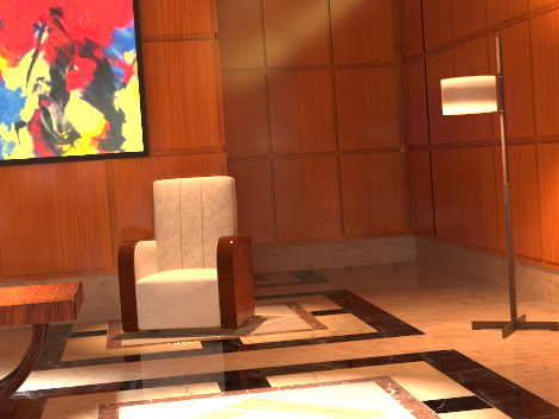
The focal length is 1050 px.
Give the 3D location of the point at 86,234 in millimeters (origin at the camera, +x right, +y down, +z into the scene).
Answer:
(-1344, 173, 7349)

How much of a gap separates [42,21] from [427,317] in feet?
10.7

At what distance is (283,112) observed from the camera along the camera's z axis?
9.72 m

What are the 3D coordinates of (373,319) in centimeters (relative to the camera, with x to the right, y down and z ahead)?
(59, 70, 665)

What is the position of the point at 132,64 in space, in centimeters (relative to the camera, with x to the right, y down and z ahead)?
(-102, -100, 729)

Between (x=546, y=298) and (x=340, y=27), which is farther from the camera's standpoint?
(x=340, y=27)

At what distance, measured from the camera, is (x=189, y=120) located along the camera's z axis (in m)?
7.42

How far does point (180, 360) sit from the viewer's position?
18.8 feet

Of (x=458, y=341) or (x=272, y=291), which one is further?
(x=272, y=291)

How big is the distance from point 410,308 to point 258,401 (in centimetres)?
261

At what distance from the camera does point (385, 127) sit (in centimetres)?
986

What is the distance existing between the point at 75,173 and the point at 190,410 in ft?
10.4

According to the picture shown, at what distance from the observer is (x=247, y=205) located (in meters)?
9.71

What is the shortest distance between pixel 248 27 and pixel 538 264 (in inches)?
155

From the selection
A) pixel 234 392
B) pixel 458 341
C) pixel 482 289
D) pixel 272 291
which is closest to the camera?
pixel 234 392

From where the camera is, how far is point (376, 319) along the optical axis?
6638mm

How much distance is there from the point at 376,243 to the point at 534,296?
2972mm

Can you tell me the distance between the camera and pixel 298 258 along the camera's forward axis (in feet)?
32.3

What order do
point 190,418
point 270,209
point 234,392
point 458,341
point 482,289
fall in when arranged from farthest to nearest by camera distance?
point 270,209, point 482,289, point 458,341, point 234,392, point 190,418

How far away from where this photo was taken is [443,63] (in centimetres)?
857

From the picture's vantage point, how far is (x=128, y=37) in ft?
23.9

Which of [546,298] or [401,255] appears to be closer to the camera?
[546,298]

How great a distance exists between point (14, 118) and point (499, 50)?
332cm
